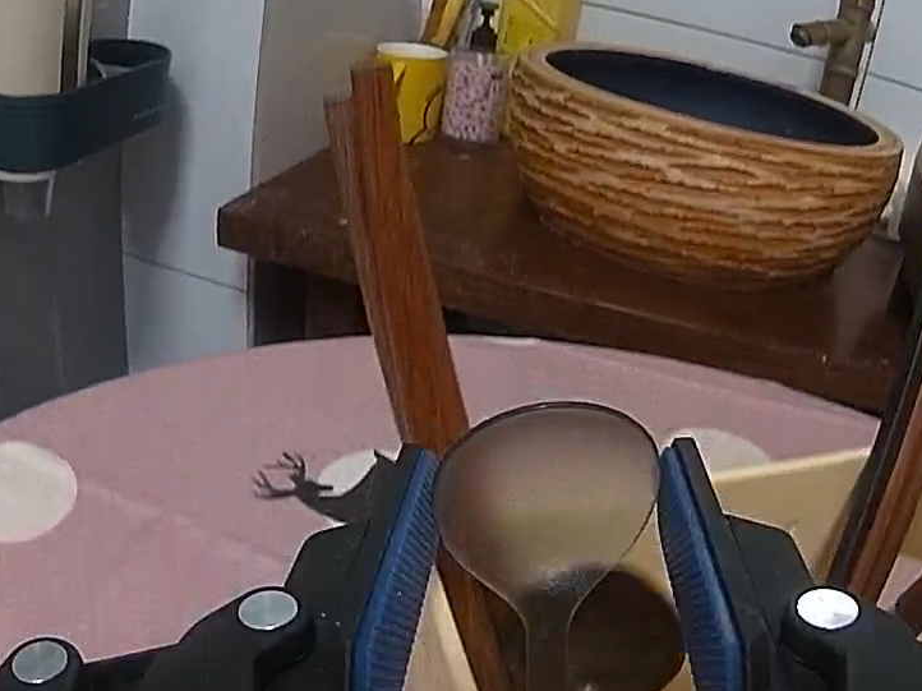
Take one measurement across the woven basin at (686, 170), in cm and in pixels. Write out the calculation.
True size ≈ 33.3 cm
Edge pixels: (507, 118), (874, 223)
Apparent size = √((874 - 507)² + (223 - 118)²) = 382 px
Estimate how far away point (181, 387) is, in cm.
39.8
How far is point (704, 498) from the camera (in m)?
0.103
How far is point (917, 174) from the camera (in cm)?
67.5
